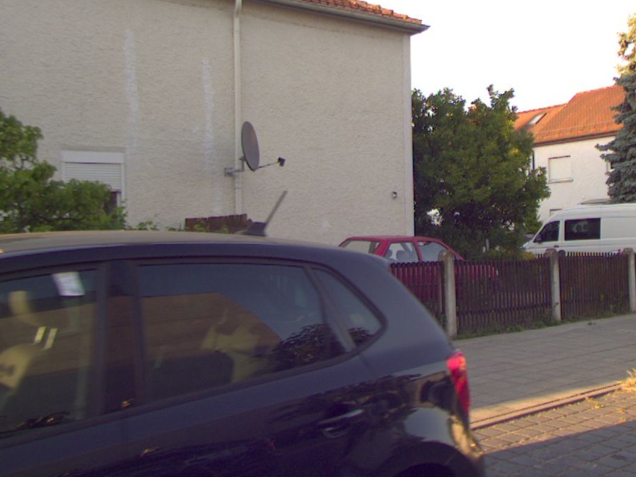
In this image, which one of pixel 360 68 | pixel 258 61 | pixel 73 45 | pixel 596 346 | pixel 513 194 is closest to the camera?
pixel 596 346

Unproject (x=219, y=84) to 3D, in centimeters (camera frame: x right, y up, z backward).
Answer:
(-173, 263, -1321)

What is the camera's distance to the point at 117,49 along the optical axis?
40.1 ft

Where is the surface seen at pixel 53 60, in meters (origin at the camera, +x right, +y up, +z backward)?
(-4.07, 2.65, -11.65)

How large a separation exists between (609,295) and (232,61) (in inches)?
310

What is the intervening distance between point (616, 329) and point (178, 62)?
27.0 feet

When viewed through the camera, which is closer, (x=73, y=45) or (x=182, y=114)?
(x=73, y=45)

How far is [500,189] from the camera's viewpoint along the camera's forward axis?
1631 centimetres

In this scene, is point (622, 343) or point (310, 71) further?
point (310, 71)

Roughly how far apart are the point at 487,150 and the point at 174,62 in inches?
284

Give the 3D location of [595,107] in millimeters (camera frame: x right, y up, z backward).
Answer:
(14355, 6522, -37464)

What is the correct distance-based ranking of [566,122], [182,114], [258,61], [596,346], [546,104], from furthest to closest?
[546,104], [566,122], [258,61], [182,114], [596,346]

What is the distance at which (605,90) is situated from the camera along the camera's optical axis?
38825 mm

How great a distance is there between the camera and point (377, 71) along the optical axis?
602 inches

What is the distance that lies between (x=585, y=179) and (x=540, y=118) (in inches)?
255

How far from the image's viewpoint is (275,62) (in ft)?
45.7

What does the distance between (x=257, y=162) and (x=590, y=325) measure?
6314 millimetres

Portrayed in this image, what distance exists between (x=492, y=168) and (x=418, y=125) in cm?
271

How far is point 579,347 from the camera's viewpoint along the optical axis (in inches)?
358

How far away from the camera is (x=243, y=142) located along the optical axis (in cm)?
1258

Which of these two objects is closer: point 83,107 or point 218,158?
point 83,107

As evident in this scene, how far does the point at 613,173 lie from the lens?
1136 inches

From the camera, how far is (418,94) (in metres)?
18.6
